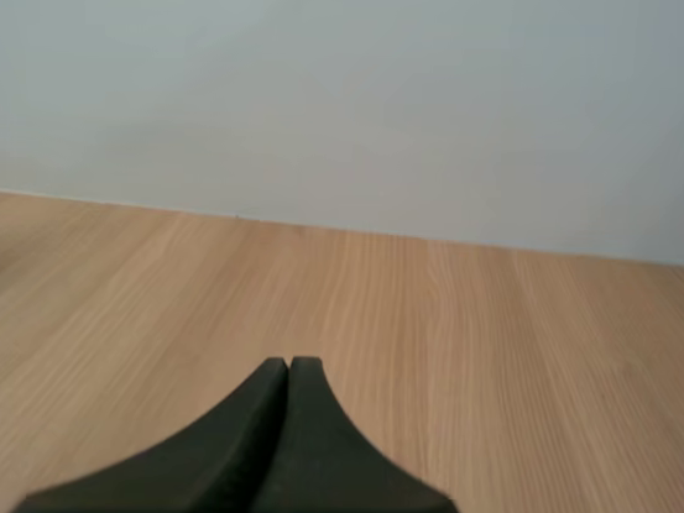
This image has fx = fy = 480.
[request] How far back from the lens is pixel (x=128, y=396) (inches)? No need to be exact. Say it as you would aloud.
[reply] twelve inches
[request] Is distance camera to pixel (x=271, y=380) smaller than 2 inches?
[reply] no
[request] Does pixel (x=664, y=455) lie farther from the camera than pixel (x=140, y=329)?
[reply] no
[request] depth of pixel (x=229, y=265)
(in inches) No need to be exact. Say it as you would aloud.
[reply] seventeen inches
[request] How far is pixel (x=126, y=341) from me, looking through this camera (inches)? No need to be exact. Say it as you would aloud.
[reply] thirteen inches
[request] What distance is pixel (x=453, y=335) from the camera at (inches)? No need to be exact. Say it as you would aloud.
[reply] fourteen inches
